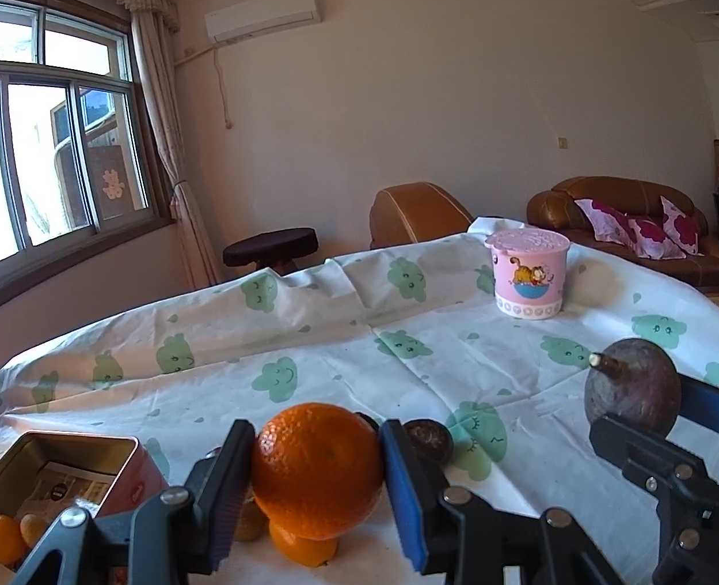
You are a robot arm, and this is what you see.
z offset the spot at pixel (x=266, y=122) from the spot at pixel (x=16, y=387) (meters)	1.95
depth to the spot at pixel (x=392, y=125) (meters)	2.26
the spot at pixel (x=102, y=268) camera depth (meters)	1.36
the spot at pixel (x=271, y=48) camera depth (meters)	2.04
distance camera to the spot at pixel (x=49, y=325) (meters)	0.98
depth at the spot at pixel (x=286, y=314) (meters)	0.38
